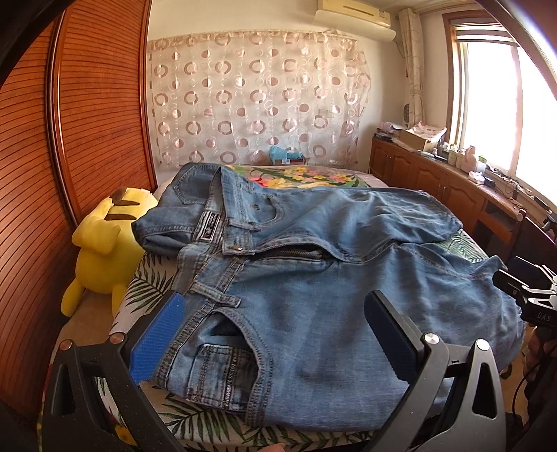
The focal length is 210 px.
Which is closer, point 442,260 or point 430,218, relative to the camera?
point 442,260

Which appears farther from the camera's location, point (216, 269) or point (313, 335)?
point (216, 269)

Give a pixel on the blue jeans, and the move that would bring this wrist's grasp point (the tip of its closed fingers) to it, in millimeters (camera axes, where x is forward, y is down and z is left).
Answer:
(313, 278), offset (111, 17, -47)

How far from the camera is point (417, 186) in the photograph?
1439mm

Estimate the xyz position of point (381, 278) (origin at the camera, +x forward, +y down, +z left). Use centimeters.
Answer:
(23.6, 5.4, -13.1)

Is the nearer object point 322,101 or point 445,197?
point 445,197

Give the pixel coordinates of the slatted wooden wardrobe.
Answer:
[87,122]

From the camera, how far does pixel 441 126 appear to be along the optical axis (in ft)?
4.353

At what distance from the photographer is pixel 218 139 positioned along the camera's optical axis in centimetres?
184.9

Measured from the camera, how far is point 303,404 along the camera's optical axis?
0.126m

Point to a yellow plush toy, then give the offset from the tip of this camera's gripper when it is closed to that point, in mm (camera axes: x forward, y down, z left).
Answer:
(104, 250), offset (249, 3, 385)

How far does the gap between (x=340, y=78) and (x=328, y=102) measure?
0.983 ft

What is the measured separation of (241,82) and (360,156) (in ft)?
4.698

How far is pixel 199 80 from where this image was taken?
1501mm

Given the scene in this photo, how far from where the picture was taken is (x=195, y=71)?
1.444 metres

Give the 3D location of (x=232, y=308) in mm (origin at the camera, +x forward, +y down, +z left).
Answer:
(190, 70, 38)

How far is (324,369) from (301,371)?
0.020 metres

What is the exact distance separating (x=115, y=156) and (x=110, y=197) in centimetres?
38.2

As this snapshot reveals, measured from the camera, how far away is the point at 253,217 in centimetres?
34.3

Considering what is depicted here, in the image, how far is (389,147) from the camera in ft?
5.704
